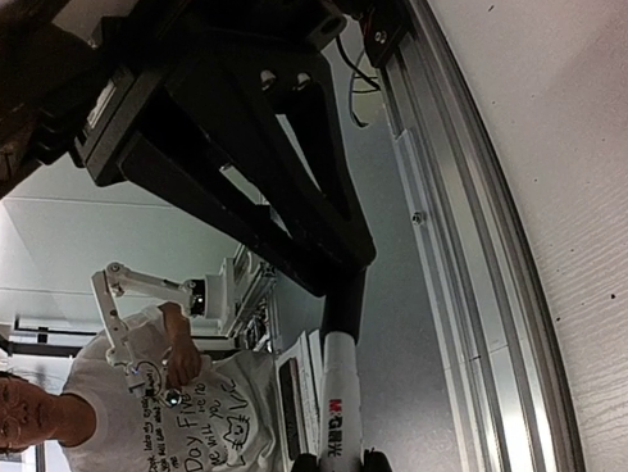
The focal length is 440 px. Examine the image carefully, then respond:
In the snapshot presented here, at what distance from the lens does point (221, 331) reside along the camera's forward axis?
1061 mm

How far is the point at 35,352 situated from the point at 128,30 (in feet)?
15.049

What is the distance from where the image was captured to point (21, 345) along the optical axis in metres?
3.591

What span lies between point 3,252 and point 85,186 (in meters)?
0.938

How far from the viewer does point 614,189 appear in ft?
0.646

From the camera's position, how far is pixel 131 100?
12.3 centimetres

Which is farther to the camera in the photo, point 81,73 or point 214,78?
point 214,78

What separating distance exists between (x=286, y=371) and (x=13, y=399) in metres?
0.625

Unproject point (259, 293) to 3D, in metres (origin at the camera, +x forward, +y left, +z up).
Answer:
(0.852, 0.106, -0.110)

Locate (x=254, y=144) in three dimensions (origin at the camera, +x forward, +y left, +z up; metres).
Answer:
(0.121, 0.017, 0.026)

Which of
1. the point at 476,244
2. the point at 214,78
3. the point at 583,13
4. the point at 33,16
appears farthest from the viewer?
the point at 476,244

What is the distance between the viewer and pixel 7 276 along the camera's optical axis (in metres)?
2.275

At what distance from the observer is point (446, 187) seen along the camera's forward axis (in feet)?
1.069

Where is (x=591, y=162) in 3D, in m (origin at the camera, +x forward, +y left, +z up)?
(0.212, -0.155, 0.043)

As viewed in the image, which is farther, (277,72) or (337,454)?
(277,72)

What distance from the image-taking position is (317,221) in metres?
0.130

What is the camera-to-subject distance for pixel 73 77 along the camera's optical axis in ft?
0.256

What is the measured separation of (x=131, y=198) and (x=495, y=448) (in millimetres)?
1683

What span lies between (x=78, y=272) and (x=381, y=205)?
2329 millimetres

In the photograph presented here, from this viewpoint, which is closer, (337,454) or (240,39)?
(337,454)

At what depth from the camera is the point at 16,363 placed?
3.621m

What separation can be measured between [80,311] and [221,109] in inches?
125.91

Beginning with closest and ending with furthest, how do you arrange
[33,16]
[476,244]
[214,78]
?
1. [33,16]
2. [214,78]
3. [476,244]
